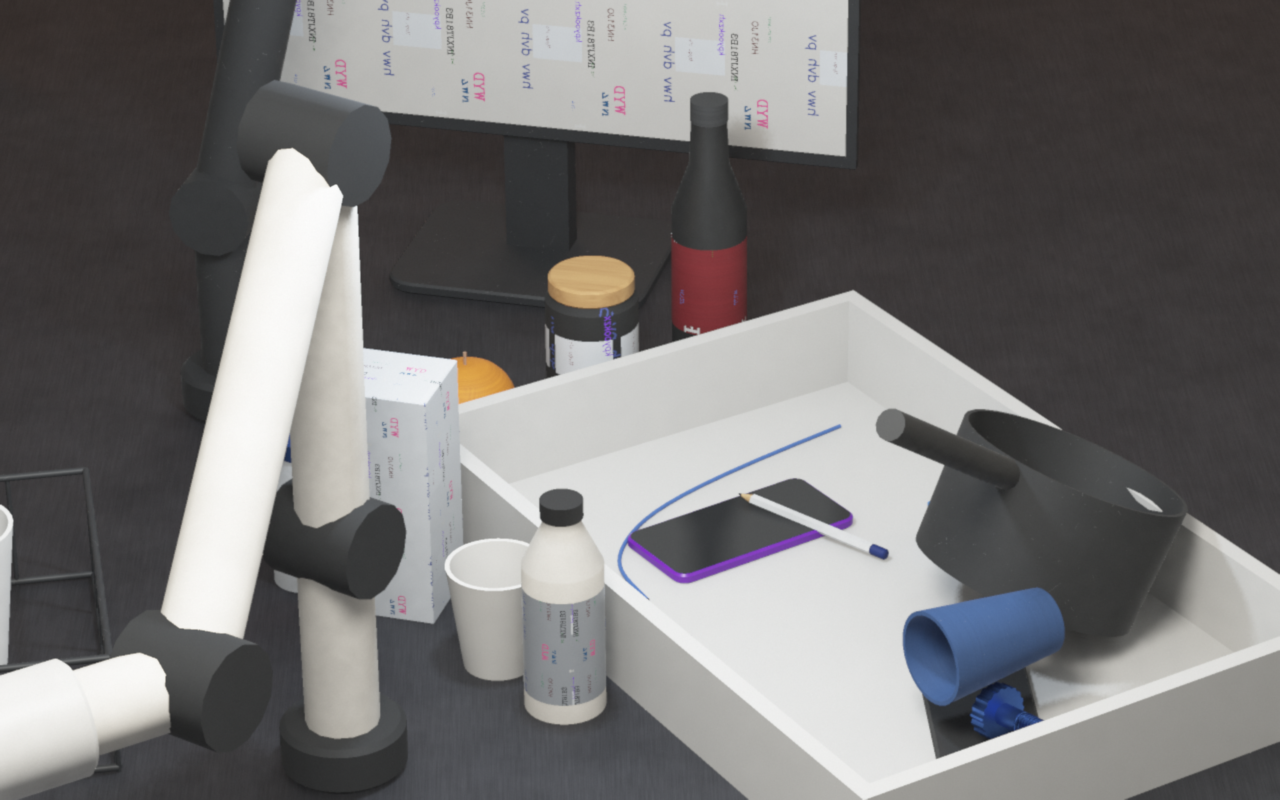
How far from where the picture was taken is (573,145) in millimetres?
3319

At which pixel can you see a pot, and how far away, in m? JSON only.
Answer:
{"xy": [1041, 517], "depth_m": 2.702}

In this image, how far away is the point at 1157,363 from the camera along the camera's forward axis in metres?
3.18

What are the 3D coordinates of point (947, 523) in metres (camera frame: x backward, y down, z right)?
(-2.747, 0.086, 0.214)

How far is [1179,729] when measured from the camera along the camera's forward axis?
262.5 centimetres

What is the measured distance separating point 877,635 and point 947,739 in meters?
0.15

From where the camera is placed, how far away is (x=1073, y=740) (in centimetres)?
257.4

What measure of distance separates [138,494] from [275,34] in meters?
0.36

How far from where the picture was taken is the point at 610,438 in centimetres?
303.9

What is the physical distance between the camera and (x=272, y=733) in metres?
2.70

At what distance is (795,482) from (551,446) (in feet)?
0.62

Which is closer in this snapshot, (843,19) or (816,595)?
(816,595)

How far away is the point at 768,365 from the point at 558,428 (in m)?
0.19

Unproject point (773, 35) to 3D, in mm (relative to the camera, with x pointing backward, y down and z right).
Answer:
(-3194, -294, 108)

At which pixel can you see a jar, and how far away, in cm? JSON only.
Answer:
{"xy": [589, 314], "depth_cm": 303.8}

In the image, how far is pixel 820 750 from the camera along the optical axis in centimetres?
254.3

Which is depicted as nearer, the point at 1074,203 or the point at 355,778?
the point at 355,778

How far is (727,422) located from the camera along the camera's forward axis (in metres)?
3.09
